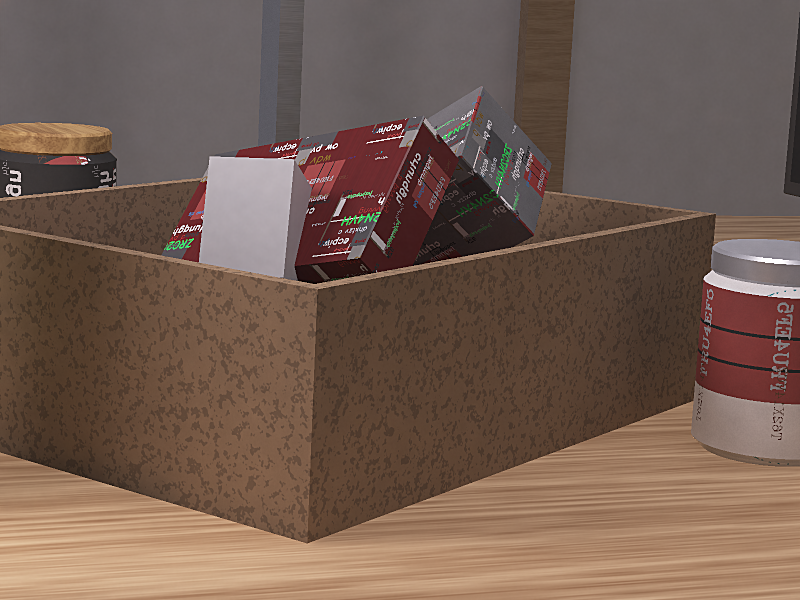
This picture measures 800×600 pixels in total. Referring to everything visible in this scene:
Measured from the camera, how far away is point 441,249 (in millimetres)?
1056

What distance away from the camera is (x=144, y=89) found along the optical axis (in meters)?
3.696

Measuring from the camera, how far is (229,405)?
2.743 ft

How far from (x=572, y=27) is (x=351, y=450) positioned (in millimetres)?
3044

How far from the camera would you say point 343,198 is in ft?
3.167

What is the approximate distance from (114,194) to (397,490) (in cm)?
32.3

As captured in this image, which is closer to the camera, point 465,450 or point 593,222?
point 465,450

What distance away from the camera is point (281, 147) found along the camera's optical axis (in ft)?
3.407

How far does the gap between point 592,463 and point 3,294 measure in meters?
0.331

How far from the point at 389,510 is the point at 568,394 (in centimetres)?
17.0

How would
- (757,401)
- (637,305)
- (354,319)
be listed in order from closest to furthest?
(354,319)
(757,401)
(637,305)

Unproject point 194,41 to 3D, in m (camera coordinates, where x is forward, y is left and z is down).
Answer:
(3.695, 0.430, -0.541)

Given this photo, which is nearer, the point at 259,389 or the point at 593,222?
the point at 259,389

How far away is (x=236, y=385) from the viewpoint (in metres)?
0.832

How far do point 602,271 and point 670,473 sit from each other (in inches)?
4.86

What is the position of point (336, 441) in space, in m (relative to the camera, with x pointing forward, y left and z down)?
(0.824, 0.030, 0.066)

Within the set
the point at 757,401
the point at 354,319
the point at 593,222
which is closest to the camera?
the point at 354,319

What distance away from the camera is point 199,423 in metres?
0.849

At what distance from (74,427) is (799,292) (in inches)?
15.58

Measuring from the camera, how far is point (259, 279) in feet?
2.674

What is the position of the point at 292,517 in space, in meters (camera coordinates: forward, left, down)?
(0.821, 0.050, 0.101)

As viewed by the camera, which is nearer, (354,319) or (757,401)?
(354,319)

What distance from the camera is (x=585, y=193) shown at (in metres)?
3.912
